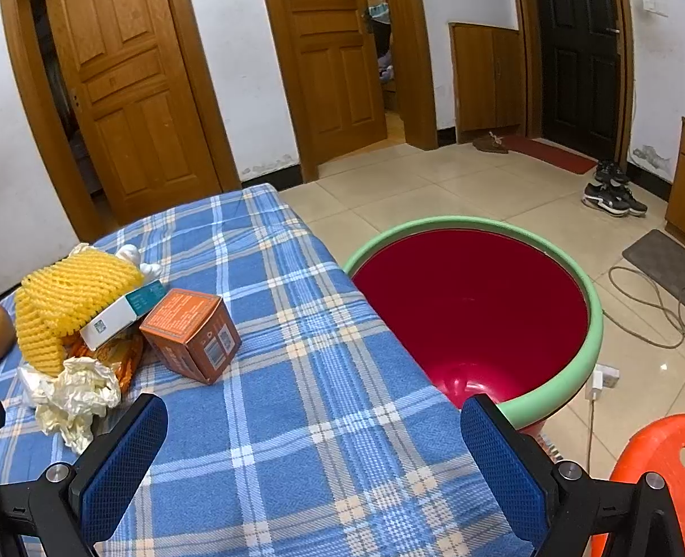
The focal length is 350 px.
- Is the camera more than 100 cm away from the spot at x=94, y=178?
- yes
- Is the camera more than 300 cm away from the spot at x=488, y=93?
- no
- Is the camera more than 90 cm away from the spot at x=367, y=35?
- yes
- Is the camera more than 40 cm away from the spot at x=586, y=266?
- yes
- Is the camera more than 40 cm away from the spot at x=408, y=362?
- no
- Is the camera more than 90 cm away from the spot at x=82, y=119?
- yes
